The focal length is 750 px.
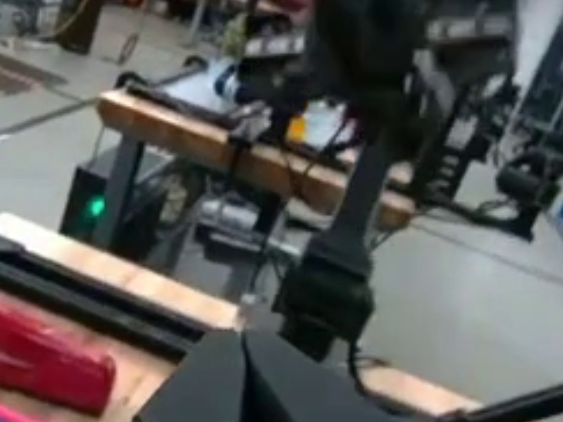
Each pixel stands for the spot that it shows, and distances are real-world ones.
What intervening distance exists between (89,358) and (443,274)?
3.590 metres

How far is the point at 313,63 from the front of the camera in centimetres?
55.7

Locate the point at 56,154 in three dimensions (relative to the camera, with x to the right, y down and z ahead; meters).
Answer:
(-1.183, -0.299, 3.839)

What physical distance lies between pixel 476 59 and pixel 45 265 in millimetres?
505

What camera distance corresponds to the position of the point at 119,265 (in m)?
0.884

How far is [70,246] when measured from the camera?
34.71 inches

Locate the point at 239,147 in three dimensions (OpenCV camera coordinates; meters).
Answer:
(-0.100, -0.144, 1.718)

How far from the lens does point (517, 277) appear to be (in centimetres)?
443.3

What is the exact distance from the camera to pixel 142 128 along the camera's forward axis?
1.755m

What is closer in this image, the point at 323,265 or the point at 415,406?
the point at 323,265

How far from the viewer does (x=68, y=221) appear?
2.351 meters

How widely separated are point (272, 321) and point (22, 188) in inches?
108.21

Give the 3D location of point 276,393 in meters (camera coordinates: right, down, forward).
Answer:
(-0.001, 0.020, 0.083)

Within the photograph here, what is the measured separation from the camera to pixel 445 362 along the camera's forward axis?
3052mm

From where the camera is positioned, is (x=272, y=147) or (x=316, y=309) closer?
(x=316, y=309)

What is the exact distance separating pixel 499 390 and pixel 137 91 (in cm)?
190.7

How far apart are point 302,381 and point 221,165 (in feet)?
5.452

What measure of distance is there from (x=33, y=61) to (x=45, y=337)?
5.082 m

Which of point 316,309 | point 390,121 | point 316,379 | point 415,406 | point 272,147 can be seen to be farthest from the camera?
point 272,147

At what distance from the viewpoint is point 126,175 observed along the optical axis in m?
1.973

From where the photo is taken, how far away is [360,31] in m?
0.533

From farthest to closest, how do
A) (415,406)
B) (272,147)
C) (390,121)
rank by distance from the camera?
(272,147) → (415,406) → (390,121)
